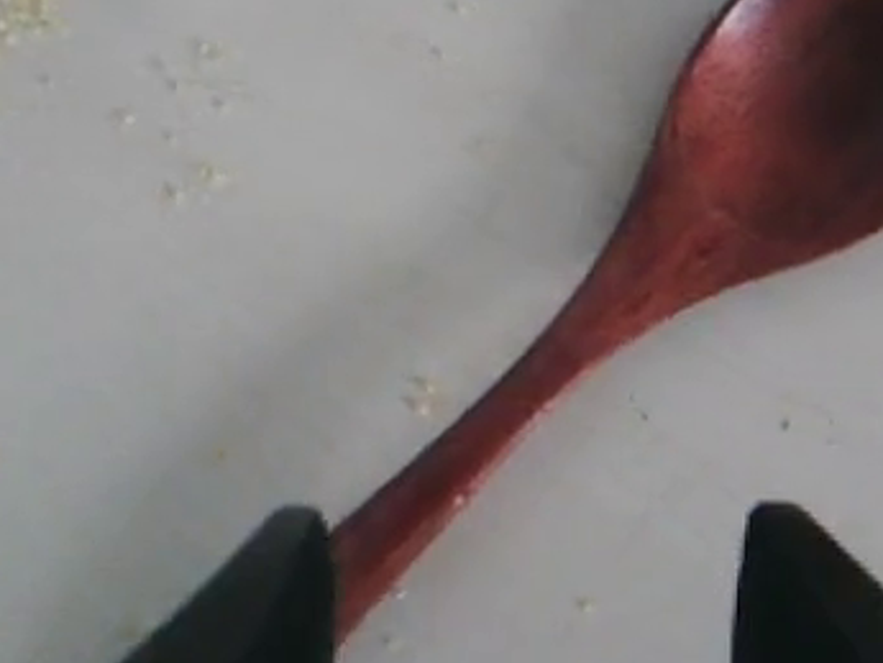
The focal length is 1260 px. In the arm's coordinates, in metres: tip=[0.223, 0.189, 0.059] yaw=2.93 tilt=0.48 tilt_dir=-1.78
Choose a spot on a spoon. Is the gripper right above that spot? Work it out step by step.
Spoon: pixel (843, 85)
Where the gripper would land: (531, 529)
Offset right in the image ≈ 0.047 m
Offset up in the image ≈ 0.068 m
Image right, in the arm's axes = (cos(yaw), sin(yaw)) = (cos(2.93), sin(2.93)) = (-0.978, 0.210)
Image up, in the arm's axes = (-sin(yaw), cos(yaw)) = (-0.210, -0.978)
Move = offset right × image right + offset up × image up = 0.047 × (-0.978, 0.210) + 0.068 × (-0.210, -0.978) = (-0.060, -0.057) m
Goal = tip + move = (0.223, 0.189) + (-0.060, -0.057) = (0.163, 0.132) m
Distance to move = √((-0.060)² + (-0.057)²) = 0.083 m
Lined up (within 0.02 m)? 0.083 ≥ 0.02, so no
